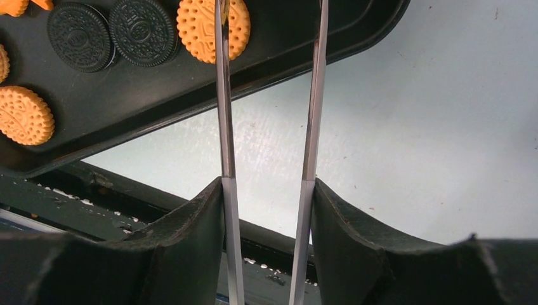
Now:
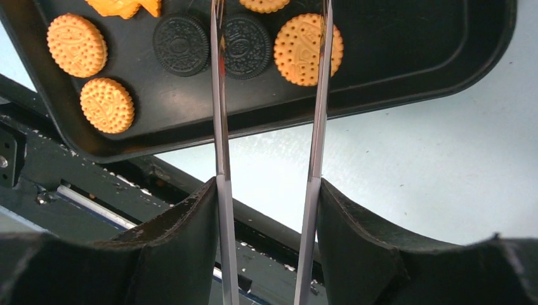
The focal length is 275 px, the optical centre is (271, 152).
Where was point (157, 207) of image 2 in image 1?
[102, 217]
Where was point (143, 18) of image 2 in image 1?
[37, 13]
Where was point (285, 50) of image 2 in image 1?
[189, 27]
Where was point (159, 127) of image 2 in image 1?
[83, 131]
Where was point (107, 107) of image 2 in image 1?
[20, 117]
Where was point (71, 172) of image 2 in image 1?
[6, 193]
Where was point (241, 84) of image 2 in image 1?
[155, 72]
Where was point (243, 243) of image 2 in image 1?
hidden
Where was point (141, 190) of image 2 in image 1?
[82, 202]
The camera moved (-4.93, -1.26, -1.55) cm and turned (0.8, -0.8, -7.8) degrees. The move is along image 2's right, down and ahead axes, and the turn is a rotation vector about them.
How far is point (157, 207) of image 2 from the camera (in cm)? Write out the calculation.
In image 1: (102, 217)
Lens distortion: small
Without the rotation = (102, 217) rotated by (-0.8, 0.8, 7.8) degrees = (99, 197)
Disparity in x = 99 - 157 = -58 px
Pixels from centre = 99 - 271 = -172 px
Depth = (focal length * move right - pixels from centre * move ahead) / disparity = (275 * (-4.93) - (-172) * (-1.55)) / (-58) = (-1355.75 - 266.6) / (-58) = -1622.35 / (-58) = 28.0 cm
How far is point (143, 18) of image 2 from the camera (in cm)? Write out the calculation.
In image 1: (37, 13)
Lens distortion: small
Without the rotation = (37, 13) rotated by (-0.8, 0.8, 7.8) degrees = (66, -10)
Disparity in x = 66 - 143 = -77 px
Pixels from centre = 66 - 271 = -205 px
Depth = (focal length * move right - pixels from centre * move ahead) / disparity = (275 * (-4.93) - (-205) * (-1.55)) / (-77) = (-1355.75 - 317.75) / (-77) = -1673.5 / (-77) = 21.7 cm
